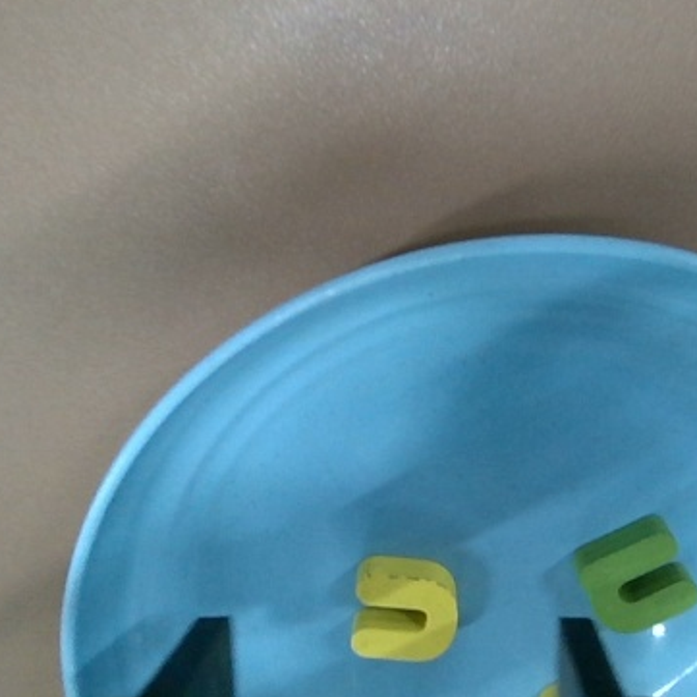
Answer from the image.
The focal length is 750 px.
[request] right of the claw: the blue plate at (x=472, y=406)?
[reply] yep
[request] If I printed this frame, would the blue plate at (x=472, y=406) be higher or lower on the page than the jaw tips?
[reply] higher
